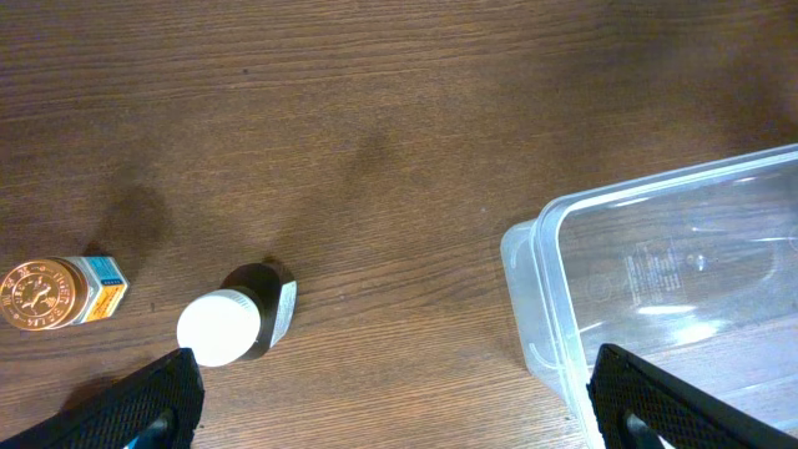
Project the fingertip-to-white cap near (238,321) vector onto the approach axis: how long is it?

2.4 inches

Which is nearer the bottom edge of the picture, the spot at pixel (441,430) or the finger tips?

the spot at pixel (441,430)

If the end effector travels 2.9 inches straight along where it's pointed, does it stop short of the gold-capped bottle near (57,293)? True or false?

true

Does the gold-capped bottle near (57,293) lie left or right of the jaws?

left

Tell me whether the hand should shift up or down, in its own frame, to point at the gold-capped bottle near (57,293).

down

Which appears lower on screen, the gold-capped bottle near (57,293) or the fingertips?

the fingertips

